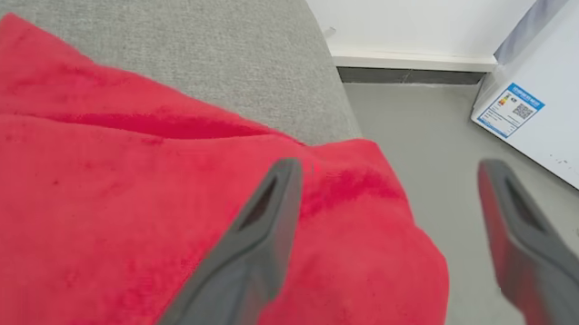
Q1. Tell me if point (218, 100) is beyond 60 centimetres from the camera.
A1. no

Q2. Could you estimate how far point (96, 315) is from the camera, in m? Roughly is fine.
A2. 0.14 metres or so.

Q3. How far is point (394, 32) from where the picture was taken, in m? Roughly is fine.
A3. About 0.70 metres.

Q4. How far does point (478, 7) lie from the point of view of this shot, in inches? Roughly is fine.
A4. That's 27 inches.

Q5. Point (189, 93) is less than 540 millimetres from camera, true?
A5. yes

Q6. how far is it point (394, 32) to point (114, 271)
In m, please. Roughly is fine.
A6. Straight line: 0.64 metres.

